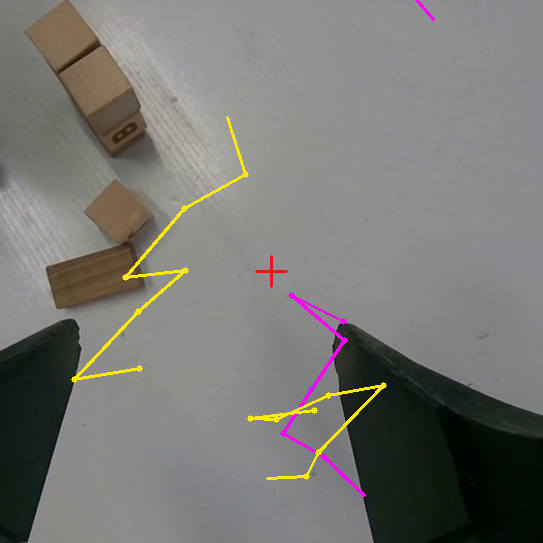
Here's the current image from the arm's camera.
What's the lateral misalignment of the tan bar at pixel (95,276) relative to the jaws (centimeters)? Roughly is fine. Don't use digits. Left: eight centimetres
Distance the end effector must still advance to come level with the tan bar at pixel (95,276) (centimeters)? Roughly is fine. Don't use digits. Twelve centimetres
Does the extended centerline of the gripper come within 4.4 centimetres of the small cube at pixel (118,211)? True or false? False
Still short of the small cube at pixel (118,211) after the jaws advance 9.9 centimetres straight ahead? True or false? True
